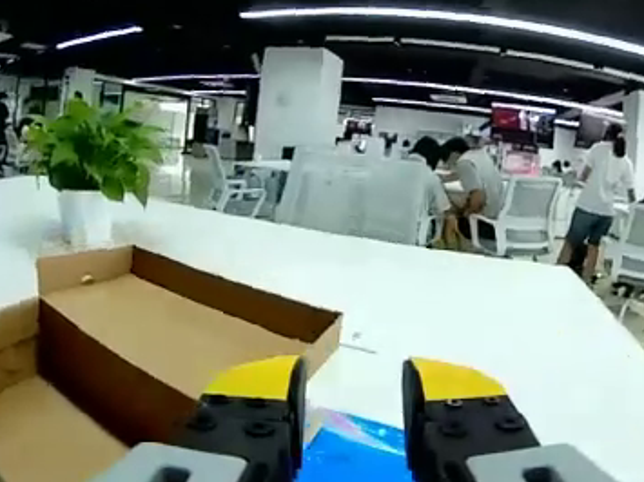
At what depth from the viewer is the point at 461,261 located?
963 mm

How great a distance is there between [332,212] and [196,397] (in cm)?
99.2

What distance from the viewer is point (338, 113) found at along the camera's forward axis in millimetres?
4725

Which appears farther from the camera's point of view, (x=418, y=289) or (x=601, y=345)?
(x=418, y=289)

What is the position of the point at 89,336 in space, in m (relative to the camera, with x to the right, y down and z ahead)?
(-0.212, 0.094, 0.297)

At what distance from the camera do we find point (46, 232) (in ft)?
2.573

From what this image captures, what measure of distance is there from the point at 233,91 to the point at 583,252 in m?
4.498

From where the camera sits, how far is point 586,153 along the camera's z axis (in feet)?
8.444

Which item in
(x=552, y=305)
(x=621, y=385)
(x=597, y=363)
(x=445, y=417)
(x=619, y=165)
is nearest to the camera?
(x=445, y=417)

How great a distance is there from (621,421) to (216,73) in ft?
17.061

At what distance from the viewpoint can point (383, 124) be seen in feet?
15.243

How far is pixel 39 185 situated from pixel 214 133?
370.8 cm

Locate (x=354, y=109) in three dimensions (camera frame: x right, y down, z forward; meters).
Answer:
(0.419, -1.691, 4.708)

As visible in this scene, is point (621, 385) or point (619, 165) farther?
point (619, 165)

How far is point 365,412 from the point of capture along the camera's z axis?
38.4 cm

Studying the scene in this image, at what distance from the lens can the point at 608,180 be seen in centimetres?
238.7

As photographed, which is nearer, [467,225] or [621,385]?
[621,385]

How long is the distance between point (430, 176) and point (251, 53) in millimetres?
4350

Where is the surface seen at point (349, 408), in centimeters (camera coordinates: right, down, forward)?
(2.7, 18.5, 39.0)

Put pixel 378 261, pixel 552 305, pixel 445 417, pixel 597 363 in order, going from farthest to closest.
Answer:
1. pixel 378 261
2. pixel 552 305
3. pixel 597 363
4. pixel 445 417

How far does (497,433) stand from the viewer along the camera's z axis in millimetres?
71

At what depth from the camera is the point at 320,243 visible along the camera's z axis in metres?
1.031

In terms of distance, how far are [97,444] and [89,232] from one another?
64.6cm
